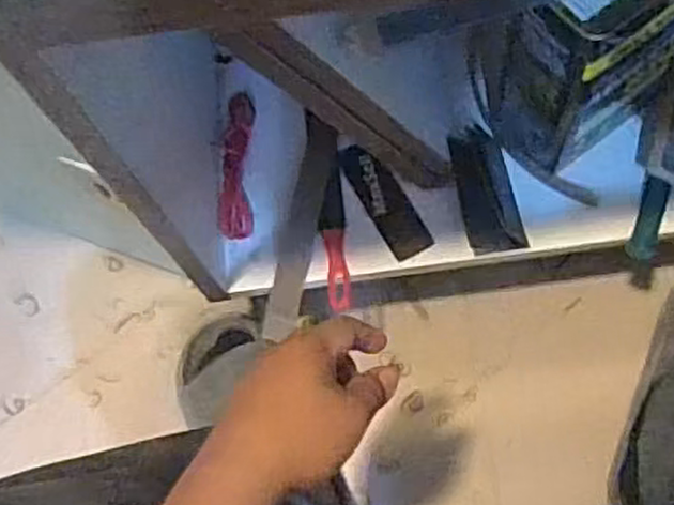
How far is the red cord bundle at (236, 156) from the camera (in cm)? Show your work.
Edge pixels: (237, 91), (235, 240)
Actual span: about 15.0 cm
Span in the image = sqrt((237 - 235)^2 + (240 - 91)^2) = 149 px
Focal length: about 810 px
Distance from the camera = focal length * actual span / span in the image = 810 * 15.0 / 149 = 81.5 cm
